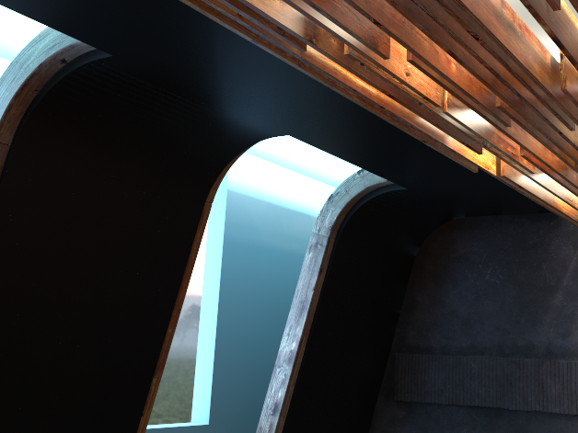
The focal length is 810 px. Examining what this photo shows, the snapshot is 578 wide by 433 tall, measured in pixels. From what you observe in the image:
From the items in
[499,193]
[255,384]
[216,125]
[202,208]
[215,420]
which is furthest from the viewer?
[255,384]

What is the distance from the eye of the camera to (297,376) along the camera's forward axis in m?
6.87

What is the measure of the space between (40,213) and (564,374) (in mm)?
4850

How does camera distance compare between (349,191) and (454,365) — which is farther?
(454,365)

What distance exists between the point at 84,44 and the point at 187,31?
2.19ft

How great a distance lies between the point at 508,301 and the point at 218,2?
536 cm

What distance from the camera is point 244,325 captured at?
305 inches

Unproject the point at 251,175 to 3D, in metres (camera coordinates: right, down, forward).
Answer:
(-0.36, -0.41, 7.94)

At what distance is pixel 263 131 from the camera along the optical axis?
5071 mm

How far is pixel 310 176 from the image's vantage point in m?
8.75

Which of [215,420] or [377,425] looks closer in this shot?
[215,420]

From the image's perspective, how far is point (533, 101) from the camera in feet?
12.9

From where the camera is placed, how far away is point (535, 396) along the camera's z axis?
7253 mm

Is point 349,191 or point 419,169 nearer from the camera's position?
point 419,169

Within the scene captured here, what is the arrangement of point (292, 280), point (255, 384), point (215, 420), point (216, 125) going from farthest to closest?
point (292, 280) > point (255, 384) > point (215, 420) > point (216, 125)

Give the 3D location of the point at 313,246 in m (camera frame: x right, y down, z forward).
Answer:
(0.21, 0.25, 6.87)

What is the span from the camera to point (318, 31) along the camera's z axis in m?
3.30

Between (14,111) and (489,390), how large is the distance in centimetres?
513

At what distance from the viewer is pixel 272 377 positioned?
271 inches

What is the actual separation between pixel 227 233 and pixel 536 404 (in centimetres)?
316

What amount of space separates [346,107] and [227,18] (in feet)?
4.85

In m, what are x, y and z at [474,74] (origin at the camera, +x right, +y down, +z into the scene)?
(0.81, -0.62, 3.47)

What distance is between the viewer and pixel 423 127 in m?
4.48
